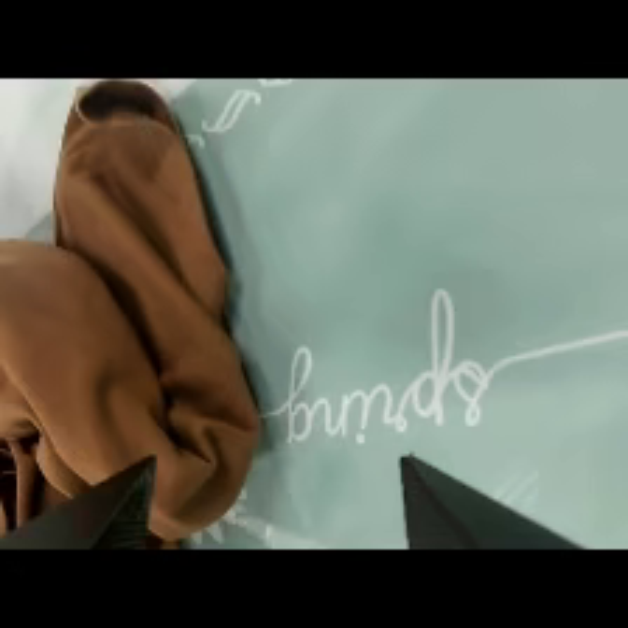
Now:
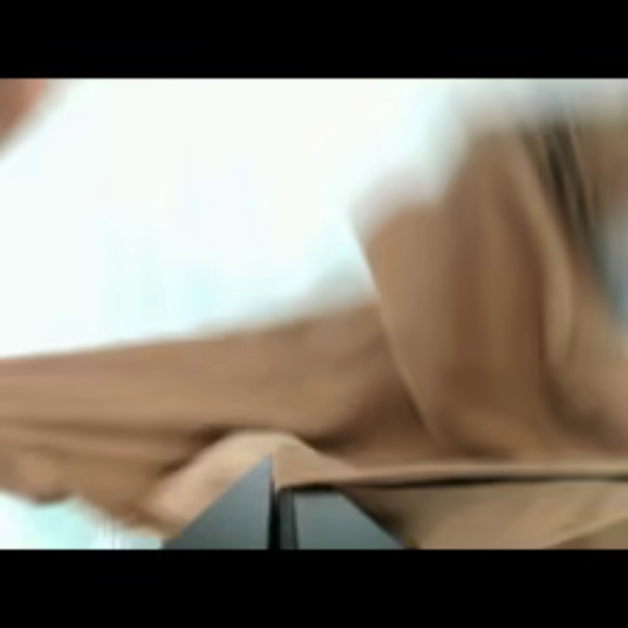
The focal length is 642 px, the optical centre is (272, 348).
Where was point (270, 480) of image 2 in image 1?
moved
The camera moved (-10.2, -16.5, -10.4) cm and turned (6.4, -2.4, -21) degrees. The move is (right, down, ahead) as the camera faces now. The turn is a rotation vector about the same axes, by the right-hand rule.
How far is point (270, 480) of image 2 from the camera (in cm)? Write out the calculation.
In image 1: it moved, so can't triangulate
Estimated depth ≈ 17.3 cm
